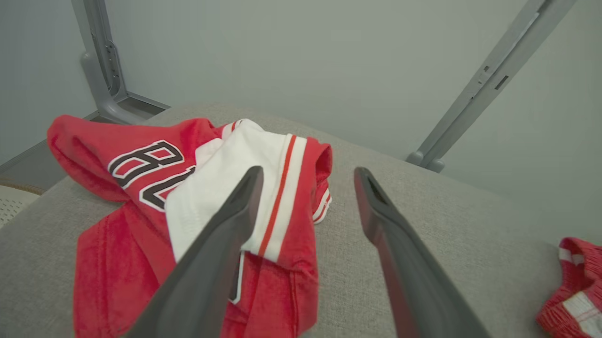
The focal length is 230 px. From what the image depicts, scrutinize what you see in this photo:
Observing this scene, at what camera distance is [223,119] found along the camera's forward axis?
0.34m

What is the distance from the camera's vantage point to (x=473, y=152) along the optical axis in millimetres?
631

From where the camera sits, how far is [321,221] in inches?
9.31

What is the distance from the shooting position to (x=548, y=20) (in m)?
0.42

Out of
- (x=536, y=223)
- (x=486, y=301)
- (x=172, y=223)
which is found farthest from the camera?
(x=536, y=223)

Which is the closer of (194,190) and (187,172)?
(194,190)

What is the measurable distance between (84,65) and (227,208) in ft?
2.56

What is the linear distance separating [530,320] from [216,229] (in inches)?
12.54

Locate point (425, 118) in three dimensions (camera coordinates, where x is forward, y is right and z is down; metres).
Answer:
(0.602, 0.329, -0.116)

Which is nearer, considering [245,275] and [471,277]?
[245,275]

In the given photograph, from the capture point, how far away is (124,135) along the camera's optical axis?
181 mm

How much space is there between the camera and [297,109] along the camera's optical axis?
2.199ft

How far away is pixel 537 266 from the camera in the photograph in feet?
0.88

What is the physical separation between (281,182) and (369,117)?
21.46 inches

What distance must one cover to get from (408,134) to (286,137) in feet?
1.83

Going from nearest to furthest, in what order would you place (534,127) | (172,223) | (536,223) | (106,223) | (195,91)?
1. (172,223)
2. (106,223)
3. (536,223)
4. (534,127)
5. (195,91)

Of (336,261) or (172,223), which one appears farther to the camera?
(336,261)

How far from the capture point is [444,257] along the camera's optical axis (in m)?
0.24

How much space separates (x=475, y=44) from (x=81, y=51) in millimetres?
935

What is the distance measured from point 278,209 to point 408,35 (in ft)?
1.76

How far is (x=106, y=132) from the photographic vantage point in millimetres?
177

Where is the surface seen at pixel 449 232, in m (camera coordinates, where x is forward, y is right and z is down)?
(0.272, 0.178, 0.084)

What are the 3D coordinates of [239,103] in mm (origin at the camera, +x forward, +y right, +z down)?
(705, -187, -180)
